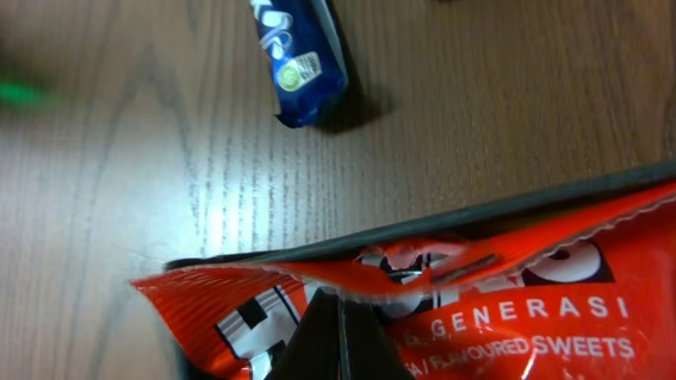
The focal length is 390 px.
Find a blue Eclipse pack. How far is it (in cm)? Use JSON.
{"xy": [301, 44], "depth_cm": 15.4}
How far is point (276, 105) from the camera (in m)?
0.182
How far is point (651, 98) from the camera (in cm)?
13.1
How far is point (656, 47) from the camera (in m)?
0.133
